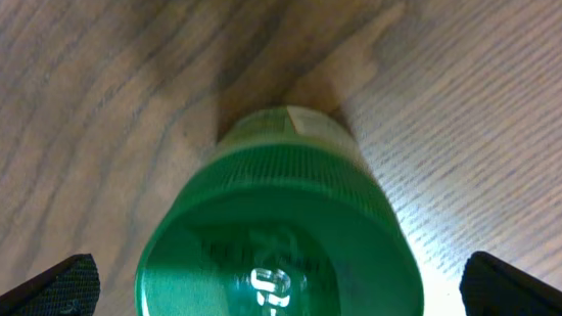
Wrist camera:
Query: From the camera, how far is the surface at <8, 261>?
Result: 0.178 meters.
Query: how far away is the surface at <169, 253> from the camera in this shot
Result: 0.070 meters.
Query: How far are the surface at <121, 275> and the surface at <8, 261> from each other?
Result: 0.062 meters.
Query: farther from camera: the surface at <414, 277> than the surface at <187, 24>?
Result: No.
